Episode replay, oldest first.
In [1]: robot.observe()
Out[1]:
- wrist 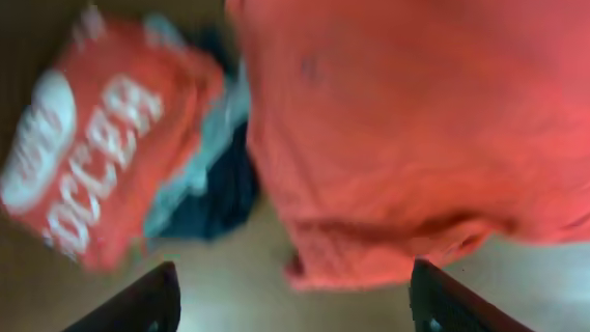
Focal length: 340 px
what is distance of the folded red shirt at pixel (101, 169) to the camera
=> around 34.5 centimeters
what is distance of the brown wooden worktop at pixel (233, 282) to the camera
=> around 44.1 centimeters
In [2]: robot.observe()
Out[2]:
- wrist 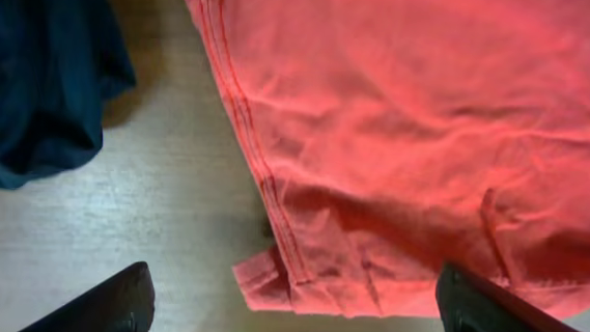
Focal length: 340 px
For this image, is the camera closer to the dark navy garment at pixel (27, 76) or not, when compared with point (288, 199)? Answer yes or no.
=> yes
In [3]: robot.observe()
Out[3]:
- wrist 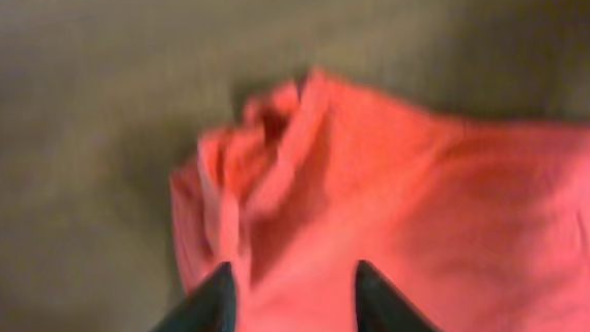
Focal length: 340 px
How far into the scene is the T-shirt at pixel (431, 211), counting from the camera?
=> around 25.8 centimeters
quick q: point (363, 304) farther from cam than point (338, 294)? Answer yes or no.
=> no
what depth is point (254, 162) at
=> around 23.8 centimeters
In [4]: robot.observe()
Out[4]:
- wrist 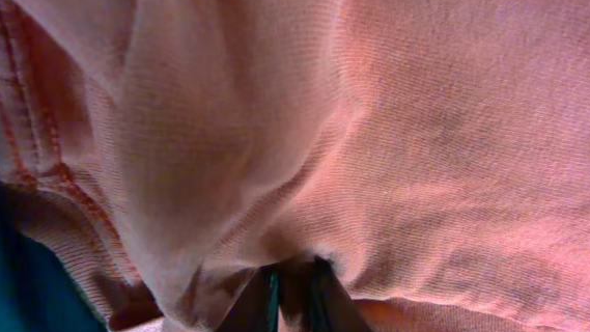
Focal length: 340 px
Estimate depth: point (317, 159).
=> around 8.0 centimeters
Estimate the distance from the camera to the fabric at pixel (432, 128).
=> around 7.7 centimeters
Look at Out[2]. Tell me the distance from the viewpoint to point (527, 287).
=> around 19.0 centimeters
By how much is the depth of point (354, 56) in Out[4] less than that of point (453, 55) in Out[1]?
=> 30.0 centimeters
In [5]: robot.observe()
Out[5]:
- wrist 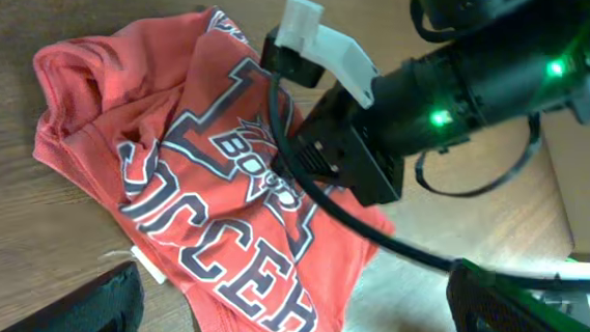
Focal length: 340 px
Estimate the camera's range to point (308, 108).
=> around 33.7 centimeters
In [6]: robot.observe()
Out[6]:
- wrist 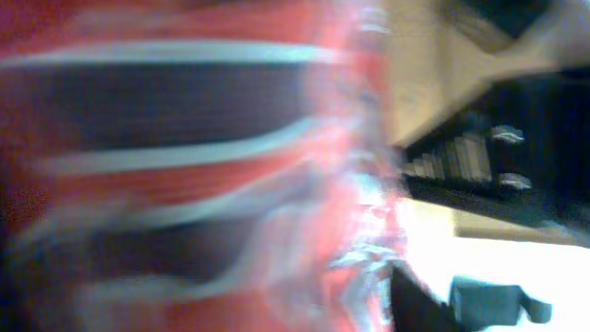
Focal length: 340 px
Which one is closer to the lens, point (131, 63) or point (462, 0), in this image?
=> point (131, 63)
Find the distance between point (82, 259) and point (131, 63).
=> around 4.1 centimeters
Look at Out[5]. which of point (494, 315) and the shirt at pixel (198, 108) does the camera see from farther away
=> the shirt at pixel (198, 108)
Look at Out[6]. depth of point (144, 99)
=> around 7.2 centimeters
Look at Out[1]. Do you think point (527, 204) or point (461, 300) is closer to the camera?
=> point (461, 300)
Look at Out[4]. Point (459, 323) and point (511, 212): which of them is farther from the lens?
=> point (459, 323)
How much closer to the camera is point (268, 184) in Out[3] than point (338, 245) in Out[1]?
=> 17.4 centimeters
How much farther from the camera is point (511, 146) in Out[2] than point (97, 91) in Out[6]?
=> 10.6 centimeters
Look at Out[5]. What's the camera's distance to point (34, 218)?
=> around 19.7 centimeters
